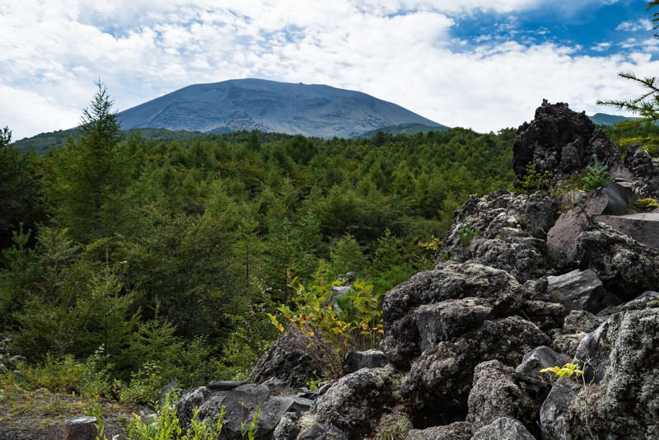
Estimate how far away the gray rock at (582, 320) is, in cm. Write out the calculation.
Edge pixels: (563, 321), (602, 321)
Real span ≈ 37.6 cm
Span in pixels = 602 − 563 = 39 px
Focal length ≈ 400 px
Depth = focal length × real span ÷ span in pixels = 400 × 37.6 ÷ 39 = 385.6 cm
